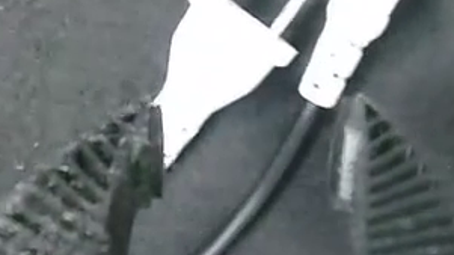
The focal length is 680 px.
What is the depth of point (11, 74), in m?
0.155
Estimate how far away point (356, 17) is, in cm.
13.3
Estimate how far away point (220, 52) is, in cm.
13.8
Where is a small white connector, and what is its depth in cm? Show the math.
Pixel: (225, 50)
Edge pixels: (188, 9), (254, 86)
Apparent span = √((254 - 188)² + (86 - 9)²) = 101 px
Actual span ≈ 2.1 cm
Depth = focal length · actual span / apparent span = 680 · 2.1 / 101 = 14.1 cm
